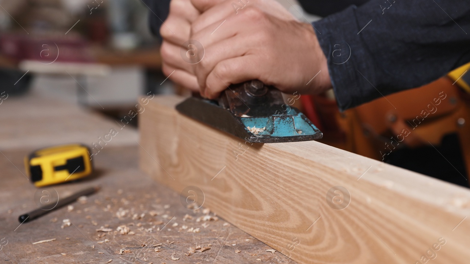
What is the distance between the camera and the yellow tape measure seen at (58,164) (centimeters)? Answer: It's about 82.4 centimeters away.
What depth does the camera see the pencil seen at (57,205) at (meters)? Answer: About 0.751 meters from the camera.
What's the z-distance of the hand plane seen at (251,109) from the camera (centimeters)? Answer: Close to 69.5 centimeters.
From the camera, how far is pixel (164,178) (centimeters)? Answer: Roughly 85.7 centimeters.
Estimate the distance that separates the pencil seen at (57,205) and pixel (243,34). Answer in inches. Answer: About 11.2 inches, straight-line.
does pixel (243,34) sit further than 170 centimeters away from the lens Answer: Nope.
